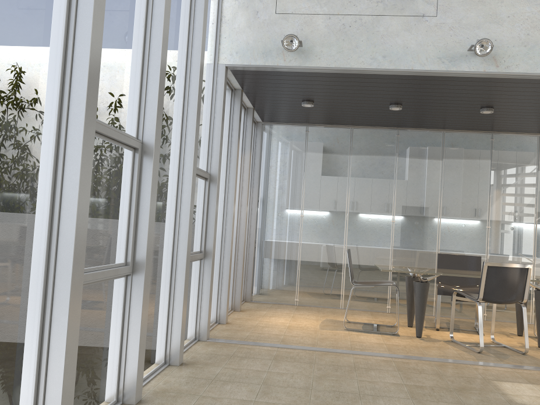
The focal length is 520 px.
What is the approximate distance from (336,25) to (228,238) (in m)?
2.57

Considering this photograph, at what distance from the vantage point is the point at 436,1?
16.0 feet

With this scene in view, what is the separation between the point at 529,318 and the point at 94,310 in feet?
21.3

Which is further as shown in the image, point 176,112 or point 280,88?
point 280,88

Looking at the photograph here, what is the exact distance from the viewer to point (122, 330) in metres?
3.16

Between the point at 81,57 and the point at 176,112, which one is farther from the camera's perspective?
the point at 176,112

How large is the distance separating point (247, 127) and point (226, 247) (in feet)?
5.94

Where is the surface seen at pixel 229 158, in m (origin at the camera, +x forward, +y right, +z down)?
(5.95, -0.46, -0.51)

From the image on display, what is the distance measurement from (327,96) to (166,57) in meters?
3.01

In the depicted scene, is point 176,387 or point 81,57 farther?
point 176,387

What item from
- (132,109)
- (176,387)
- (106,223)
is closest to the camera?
(106,223)

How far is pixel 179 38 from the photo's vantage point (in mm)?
3968

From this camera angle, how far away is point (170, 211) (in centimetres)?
400

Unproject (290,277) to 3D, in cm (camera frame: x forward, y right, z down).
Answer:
(762, 31, 111)

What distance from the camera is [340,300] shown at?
7.57 m

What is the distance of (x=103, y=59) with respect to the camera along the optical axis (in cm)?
272

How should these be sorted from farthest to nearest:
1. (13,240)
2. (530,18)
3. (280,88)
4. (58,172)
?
(280,88)
(530,18)
(58,172)
(13,240)

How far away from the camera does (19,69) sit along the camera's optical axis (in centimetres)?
201

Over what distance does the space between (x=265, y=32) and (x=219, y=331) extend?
3.09 m

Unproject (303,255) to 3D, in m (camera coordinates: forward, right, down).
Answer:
(7.61, 0.49, 0.78)

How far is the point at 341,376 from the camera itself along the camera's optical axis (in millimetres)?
4029

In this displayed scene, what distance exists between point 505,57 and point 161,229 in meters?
3.50

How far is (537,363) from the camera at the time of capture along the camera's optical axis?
4.86 m
